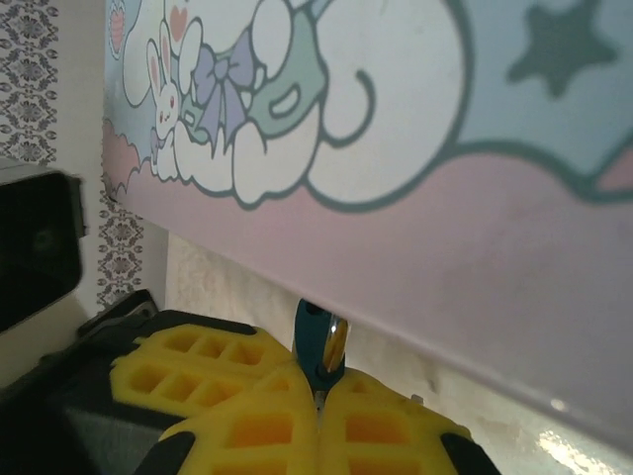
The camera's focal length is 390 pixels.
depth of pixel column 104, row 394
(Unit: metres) Pixel column 104, row 394 sits about 0.106 metres away.
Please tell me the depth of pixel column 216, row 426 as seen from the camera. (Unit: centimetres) It's 6.6 centimetres away.
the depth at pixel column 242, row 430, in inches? I'd say 2.7 inches.
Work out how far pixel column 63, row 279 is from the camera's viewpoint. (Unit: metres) Roughly 0.130 metres from the viewpoint.
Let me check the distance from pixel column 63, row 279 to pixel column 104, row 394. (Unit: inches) Best guess: 1.8 inches.
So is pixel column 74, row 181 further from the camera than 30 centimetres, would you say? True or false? false
